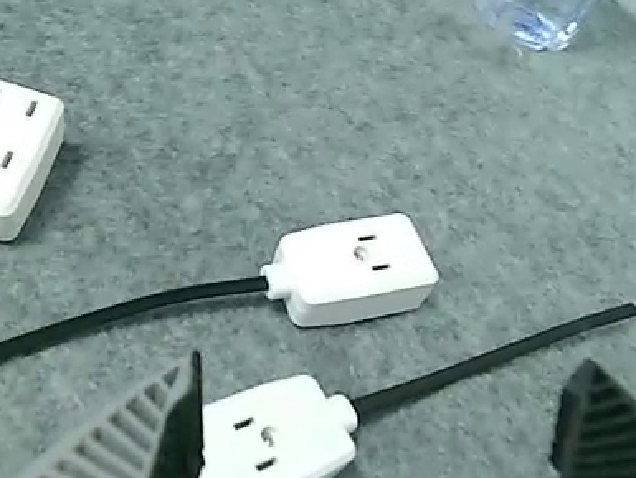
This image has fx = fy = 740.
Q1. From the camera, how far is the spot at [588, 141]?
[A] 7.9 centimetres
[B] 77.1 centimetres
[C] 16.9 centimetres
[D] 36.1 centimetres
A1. D

